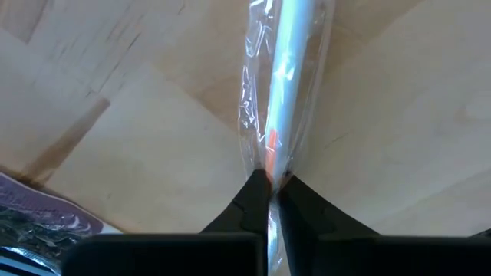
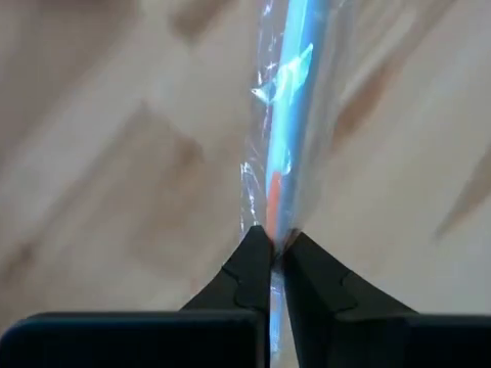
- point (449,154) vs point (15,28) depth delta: 5.4 centimeters.
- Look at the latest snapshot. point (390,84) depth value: 21.4 centimeters.
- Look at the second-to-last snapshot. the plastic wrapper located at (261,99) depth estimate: 9.2 centimeters.
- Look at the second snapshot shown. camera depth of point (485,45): 22.4 centimeters.
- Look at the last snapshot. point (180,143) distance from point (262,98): 5.6 centimeters.
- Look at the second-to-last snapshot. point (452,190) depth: 12.5 centimeters.
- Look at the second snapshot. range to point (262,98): 19.9 centimeters.
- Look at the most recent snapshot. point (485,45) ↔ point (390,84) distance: 7.5 centimeters.
